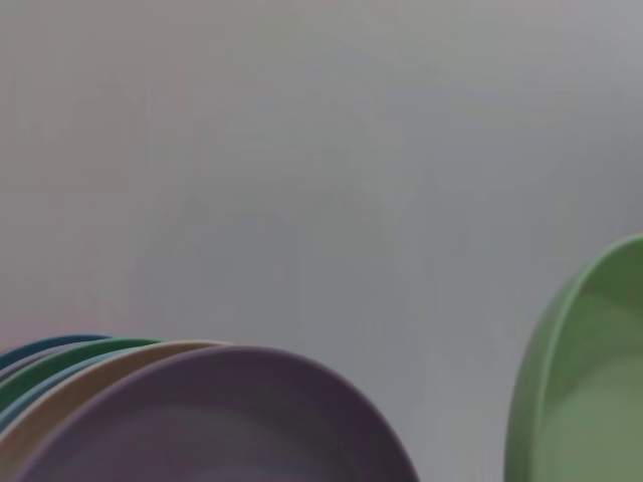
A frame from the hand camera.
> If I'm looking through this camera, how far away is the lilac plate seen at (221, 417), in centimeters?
About 26 centimeters.
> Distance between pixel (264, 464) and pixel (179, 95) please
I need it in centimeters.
Roughly 31 centimeters.
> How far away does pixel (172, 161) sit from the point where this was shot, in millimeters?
Pixel (172, 161) sits about 470 millimeters away.
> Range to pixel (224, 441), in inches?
Close to 10 inches.
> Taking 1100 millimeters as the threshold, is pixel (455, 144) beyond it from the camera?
no
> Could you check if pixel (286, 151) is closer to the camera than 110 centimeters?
yes
